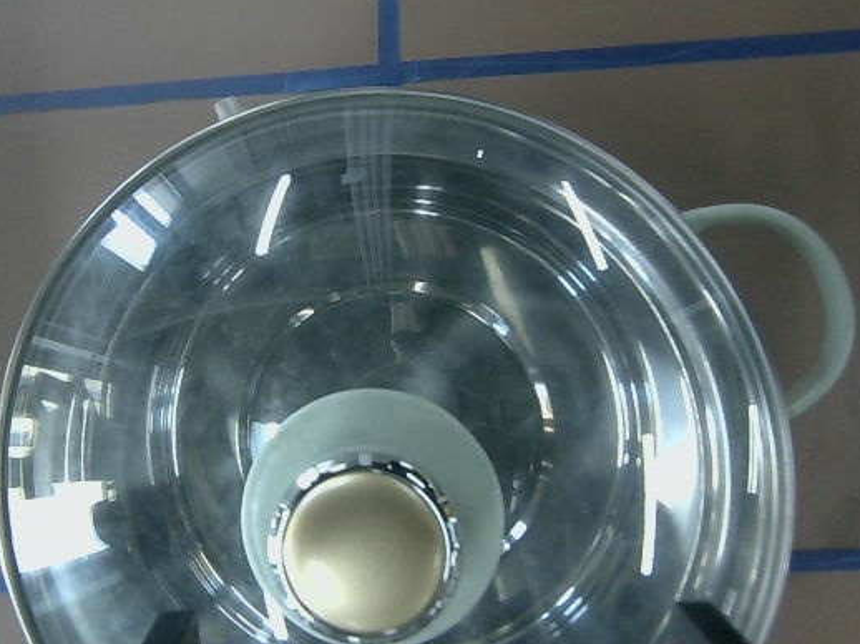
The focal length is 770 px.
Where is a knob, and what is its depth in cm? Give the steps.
Location: (362, 555)
Edges: (297, 600), (432, 505)
Size in pixels = √((432 - 297)² + (600 - 505)²) = 165 px
Real size ≈ 3.8 cm
Distance from the camera = focal length × real size / size in pixels = 770 × 3.8 / 165 = 17.7 cm
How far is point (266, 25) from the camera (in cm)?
36.8
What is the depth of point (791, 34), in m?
0.35
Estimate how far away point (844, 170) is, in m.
0.35
